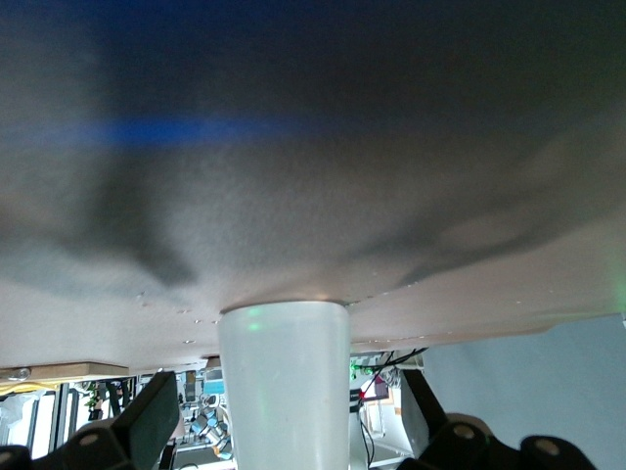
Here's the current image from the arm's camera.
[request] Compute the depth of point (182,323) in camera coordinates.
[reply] Depth: 218 mm.
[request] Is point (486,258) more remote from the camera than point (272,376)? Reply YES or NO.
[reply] NO
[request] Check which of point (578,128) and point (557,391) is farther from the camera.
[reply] It would be point (557,391).
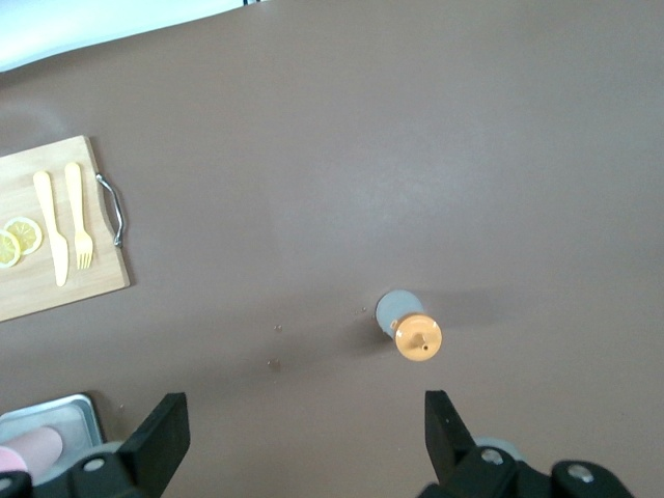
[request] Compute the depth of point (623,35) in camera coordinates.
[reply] Depth: 588 mm.
